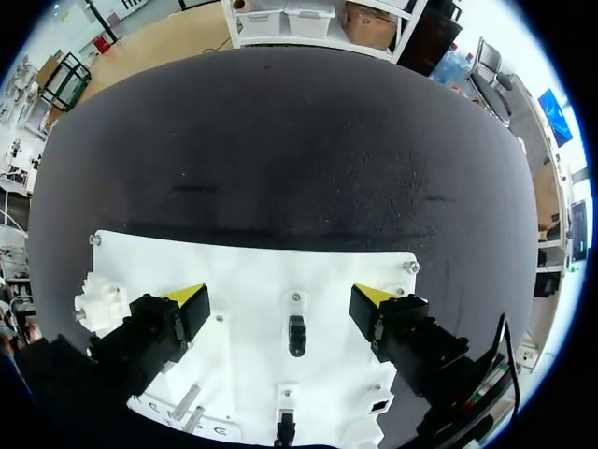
For the point at <370, 74> versus the point at <215, 381>, closer to the camera is the point at <215, 381>.
The camera is separated from the point at <320, 325> by 5in.
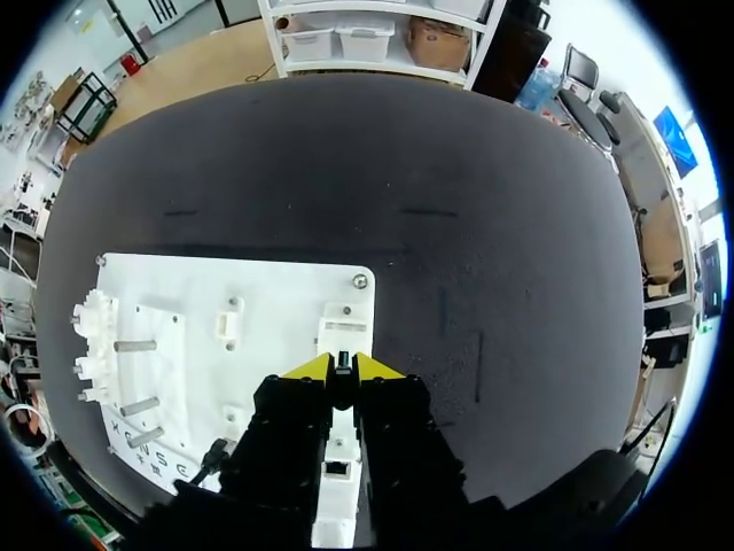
The camera is separated from the point at <439, 274> by 7in.
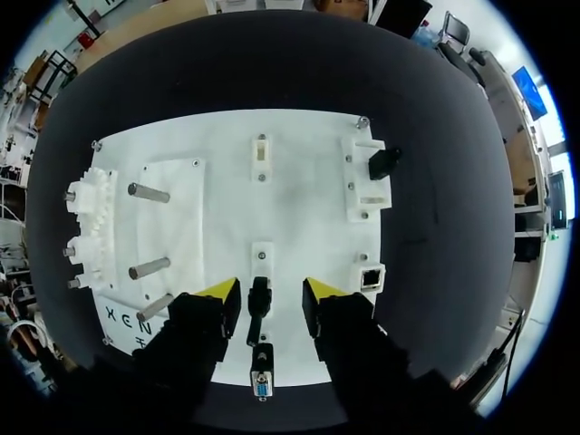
The camera is separated from the point at <118, 166> by 5in.
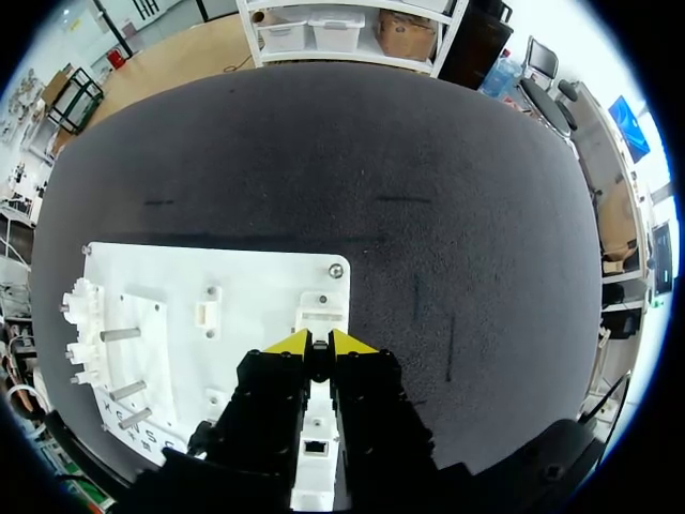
The camera is separated from the point at <324, 261> by 6in.
